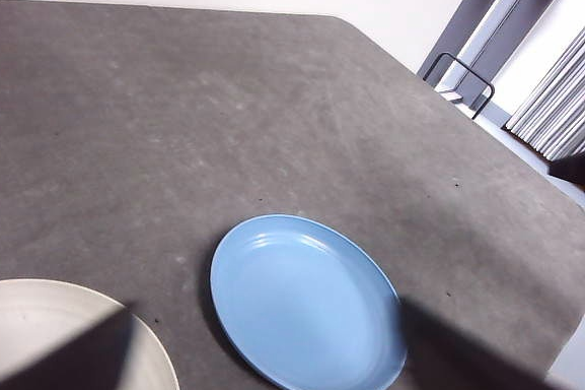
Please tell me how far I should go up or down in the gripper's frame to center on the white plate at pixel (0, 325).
Down 129 mm.
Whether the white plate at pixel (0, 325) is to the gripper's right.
Nope.
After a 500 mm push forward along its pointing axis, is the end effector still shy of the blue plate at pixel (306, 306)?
Nope.
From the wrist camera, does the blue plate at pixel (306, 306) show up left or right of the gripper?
Right.
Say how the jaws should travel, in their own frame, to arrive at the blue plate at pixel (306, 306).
Right 36 mm, down 182 mm and forward 277 mm.
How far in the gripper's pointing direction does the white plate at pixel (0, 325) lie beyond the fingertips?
173 mm.
